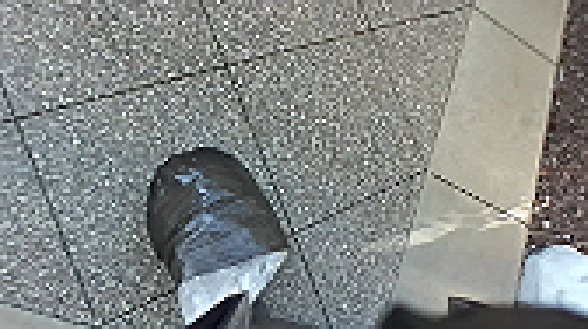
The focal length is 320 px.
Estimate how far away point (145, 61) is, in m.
0.930
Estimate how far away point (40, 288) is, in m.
0.769
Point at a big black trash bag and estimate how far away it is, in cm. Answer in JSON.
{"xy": [211, 225], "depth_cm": 65.7}
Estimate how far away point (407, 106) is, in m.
1.215
